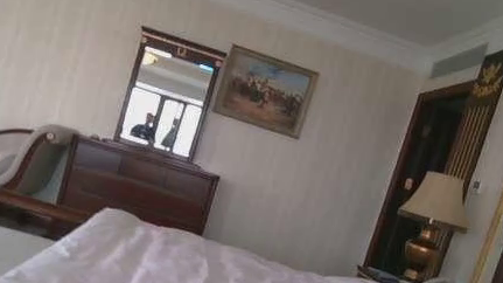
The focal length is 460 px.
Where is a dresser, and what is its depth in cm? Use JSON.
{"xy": [167, 192], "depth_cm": 358.5}
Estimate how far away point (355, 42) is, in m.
4.08
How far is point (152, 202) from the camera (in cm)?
358.2
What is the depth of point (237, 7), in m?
3.94
